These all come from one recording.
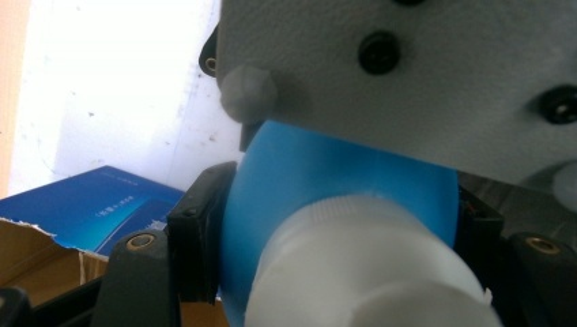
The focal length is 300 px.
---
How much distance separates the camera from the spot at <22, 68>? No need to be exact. Approximately 36 cm
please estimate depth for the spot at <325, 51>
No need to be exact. Approximately 4 cm
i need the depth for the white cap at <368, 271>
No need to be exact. Approximately 4 cm
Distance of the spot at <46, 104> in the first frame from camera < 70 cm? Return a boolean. True
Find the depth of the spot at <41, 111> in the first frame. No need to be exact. Approximately 37 cm
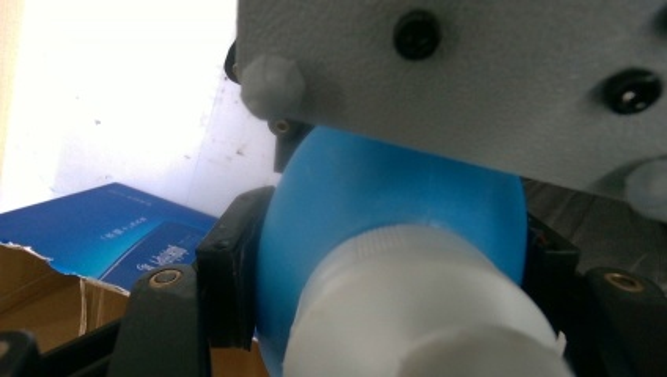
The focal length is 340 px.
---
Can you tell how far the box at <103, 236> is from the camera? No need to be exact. Approximately 27 cm
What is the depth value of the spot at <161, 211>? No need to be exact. Approximately 35 cm
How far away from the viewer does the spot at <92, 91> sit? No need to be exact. Approximately 36 cm
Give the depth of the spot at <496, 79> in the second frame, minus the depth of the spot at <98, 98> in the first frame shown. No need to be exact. -31 cm
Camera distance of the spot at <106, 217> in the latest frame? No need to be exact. Approximately 30 cm
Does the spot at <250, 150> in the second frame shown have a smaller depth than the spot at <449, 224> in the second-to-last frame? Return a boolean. False
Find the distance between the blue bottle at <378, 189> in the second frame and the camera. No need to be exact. Approximately 7 cm
